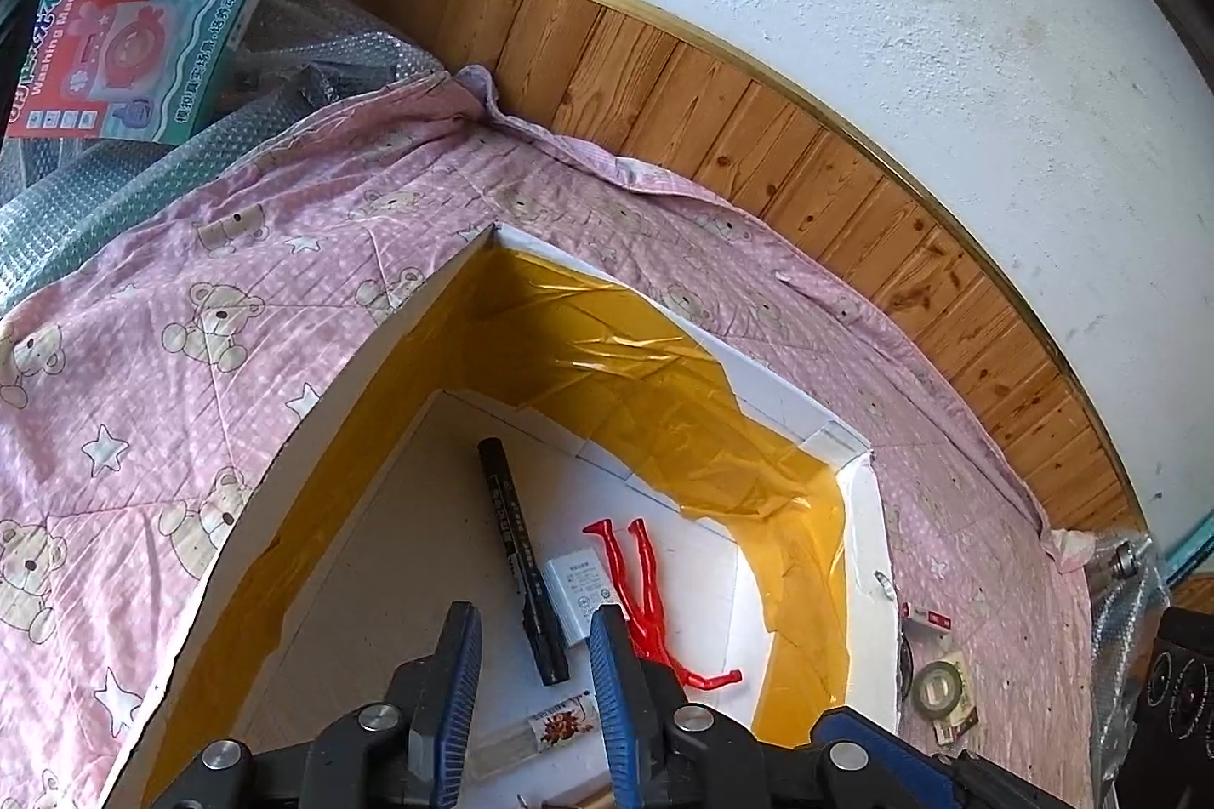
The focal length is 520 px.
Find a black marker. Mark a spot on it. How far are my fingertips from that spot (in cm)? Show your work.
Where the fingertips would meet: at (532, 619), depth ≈ 13.1 cm
Black marker: at (512, 536), depth ≈ 26.2 cm
Ahead = object depth - fingertip depth = 26.2 - 13.1 = 13.1 cm
Right of the fingertips ≈ -1.0 cm
Down from the fingertips ≈ -0.8 cm
Straight-line distance = √(ahead² + right² + down²) = √(13.1² + (-1.0)² + (-0.8)²) = 13.2 cm
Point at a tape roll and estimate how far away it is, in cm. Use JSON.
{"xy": [938, 686], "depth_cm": 30.6}
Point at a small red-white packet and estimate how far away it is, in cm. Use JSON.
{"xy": [929, 617], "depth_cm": 31.3}
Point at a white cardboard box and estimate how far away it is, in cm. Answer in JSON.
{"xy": [618, 366], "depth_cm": 25.1}
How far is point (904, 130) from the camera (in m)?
0.370
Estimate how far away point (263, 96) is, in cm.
36.8
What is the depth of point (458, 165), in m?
0.430
